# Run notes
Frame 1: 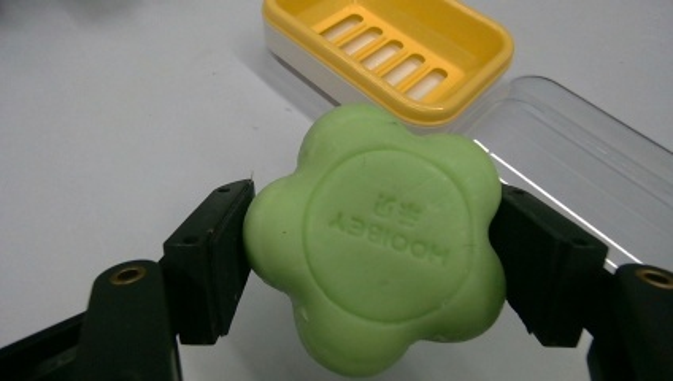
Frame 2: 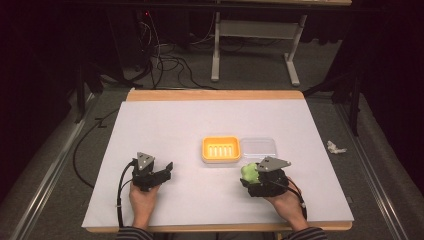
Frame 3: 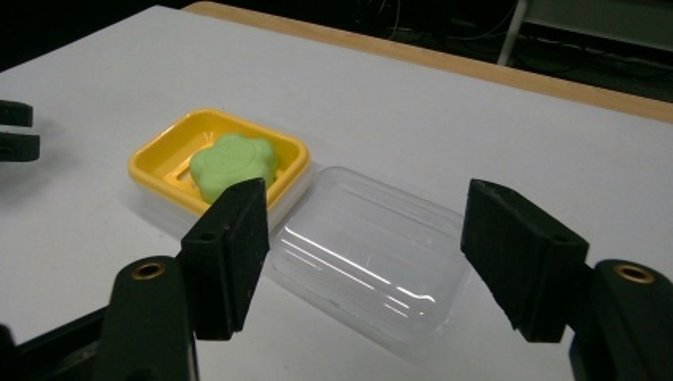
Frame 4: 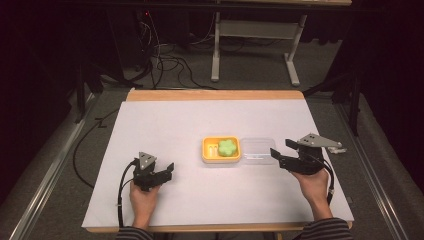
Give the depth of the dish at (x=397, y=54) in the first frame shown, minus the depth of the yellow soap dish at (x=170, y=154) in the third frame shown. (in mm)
-81 millimeters.

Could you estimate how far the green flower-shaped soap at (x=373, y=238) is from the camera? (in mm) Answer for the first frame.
72 millimeters.

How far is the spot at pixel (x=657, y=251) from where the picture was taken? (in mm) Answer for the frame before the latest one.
237 millimeters.

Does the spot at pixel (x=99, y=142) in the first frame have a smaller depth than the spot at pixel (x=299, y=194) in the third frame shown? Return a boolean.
True

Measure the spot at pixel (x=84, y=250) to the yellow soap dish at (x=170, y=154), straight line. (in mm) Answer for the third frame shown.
97 millimeters.

